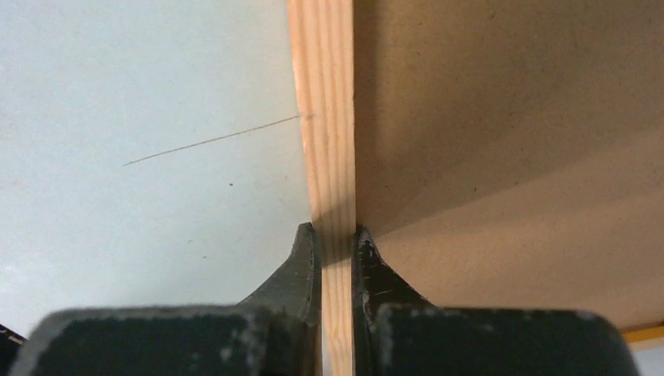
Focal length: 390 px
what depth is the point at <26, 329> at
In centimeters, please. I'd say 17.7 cm.
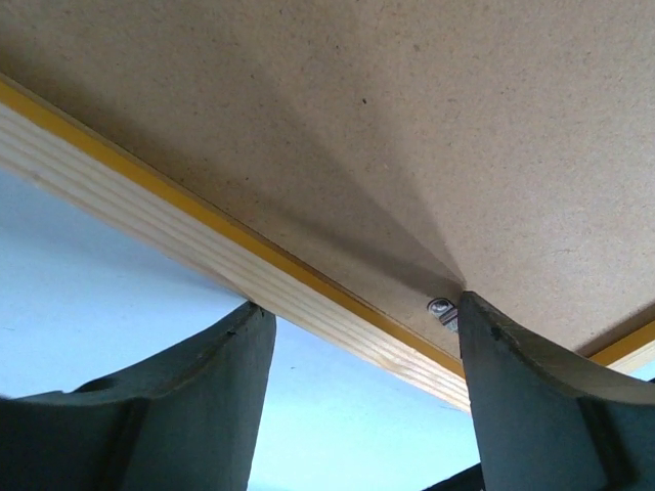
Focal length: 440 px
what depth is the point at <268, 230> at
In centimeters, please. I'd say 12.6 cm.
